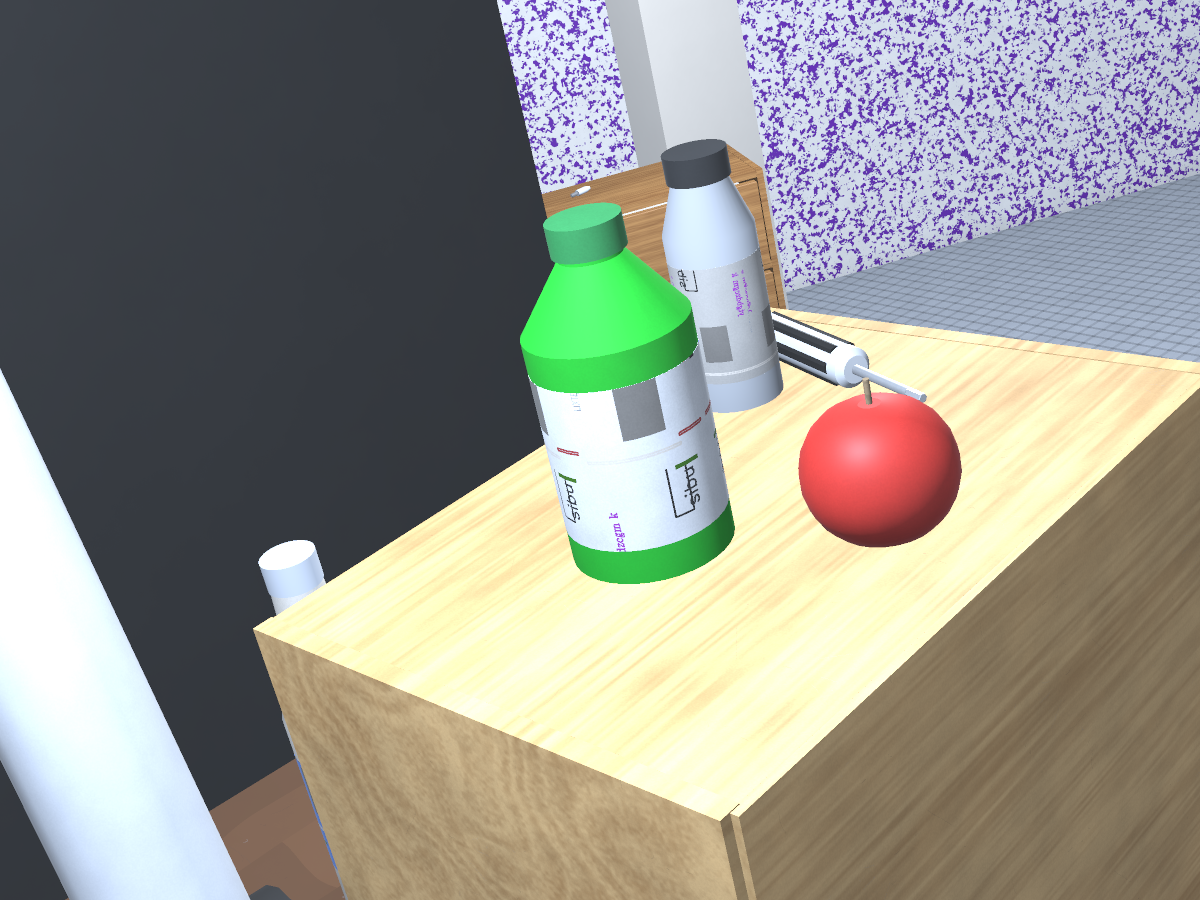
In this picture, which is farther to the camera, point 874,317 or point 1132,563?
point 874,317

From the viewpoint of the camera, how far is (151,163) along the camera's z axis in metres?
1.131

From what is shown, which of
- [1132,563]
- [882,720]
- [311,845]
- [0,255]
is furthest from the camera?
[0,255]

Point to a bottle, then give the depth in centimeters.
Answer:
(720,275), 73.7 centimeters

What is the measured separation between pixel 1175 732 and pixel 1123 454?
155 mm

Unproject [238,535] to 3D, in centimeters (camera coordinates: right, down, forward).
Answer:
(-27.3, 6.5, 123.7)

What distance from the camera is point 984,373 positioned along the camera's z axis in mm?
748

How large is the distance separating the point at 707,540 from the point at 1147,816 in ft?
0.825

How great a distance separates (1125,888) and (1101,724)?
0.309 feet

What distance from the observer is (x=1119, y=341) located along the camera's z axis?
3048 mm

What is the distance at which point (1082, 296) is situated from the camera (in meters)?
3.268

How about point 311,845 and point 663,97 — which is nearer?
point 311,845

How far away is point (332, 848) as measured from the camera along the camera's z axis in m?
0.722

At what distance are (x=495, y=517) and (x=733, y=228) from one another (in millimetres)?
167

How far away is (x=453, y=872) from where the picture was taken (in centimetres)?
64.9

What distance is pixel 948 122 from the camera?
140.17 inches

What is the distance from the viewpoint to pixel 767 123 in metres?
3.465

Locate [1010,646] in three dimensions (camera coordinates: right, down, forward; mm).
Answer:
(153, 73, 610)
